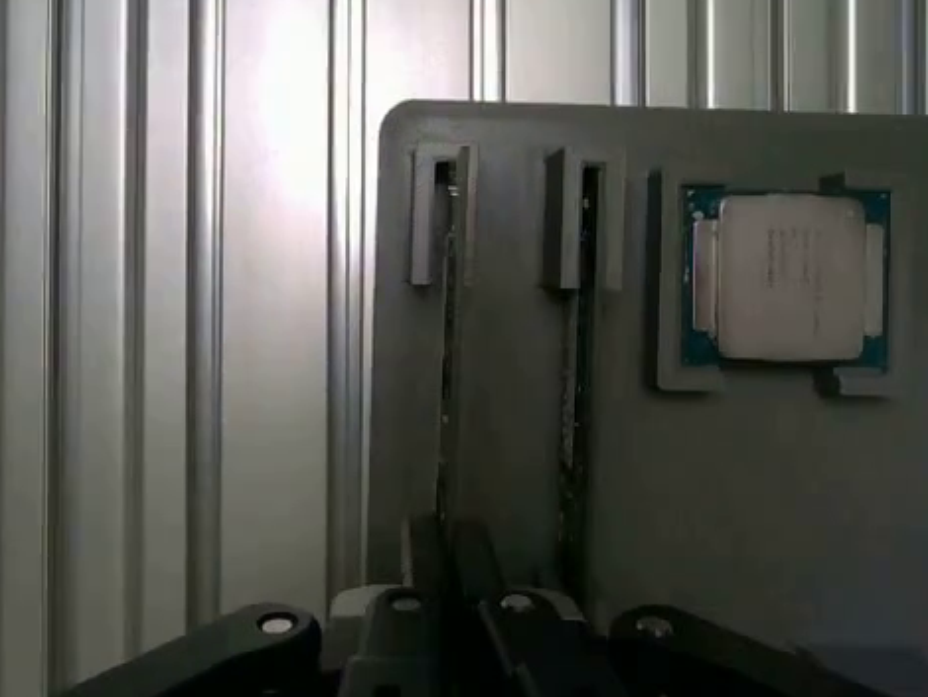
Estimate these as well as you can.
Width of the square silver processor chip please.

48 mm

Depth reading at the square silver processor chip?

195 mm

